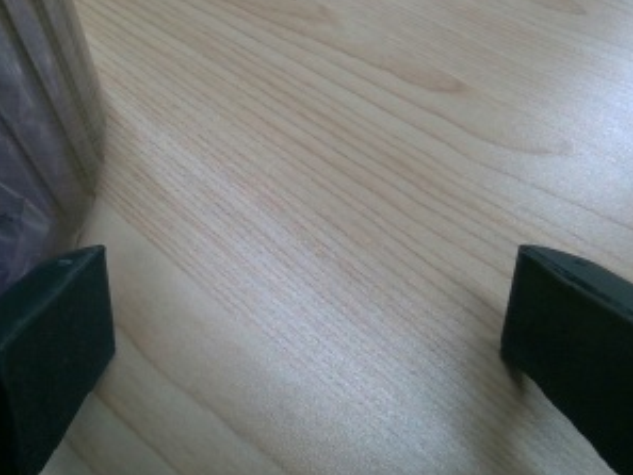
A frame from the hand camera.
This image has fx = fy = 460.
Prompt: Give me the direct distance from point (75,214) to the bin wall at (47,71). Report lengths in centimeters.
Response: 3.4

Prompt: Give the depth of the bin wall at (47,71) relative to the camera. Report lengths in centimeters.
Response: 8.3

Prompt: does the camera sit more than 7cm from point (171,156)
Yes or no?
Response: Yes

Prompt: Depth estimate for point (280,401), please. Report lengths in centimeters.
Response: 9.4

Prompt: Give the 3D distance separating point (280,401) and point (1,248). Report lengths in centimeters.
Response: 6.3

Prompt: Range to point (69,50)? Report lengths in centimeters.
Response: 9.1

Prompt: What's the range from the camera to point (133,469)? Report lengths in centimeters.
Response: 8.5

